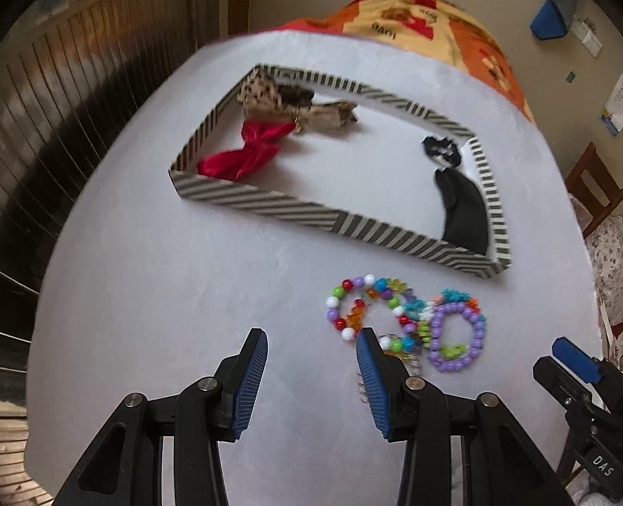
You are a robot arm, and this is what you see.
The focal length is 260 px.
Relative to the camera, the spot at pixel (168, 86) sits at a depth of 28.9 centimetres.
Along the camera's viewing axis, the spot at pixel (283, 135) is 23.8 centimetres out.
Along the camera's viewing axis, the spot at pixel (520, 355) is 20.3 centimetres out.
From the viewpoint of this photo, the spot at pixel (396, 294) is 20.6 centimetres away.
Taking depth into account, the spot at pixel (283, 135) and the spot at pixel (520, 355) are 35.3 centimetres apart.
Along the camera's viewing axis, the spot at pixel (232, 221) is 21.4 centimetres out.
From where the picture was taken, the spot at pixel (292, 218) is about 21.4 centimetres away.
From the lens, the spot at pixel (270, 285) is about 19.6 centimetres away.
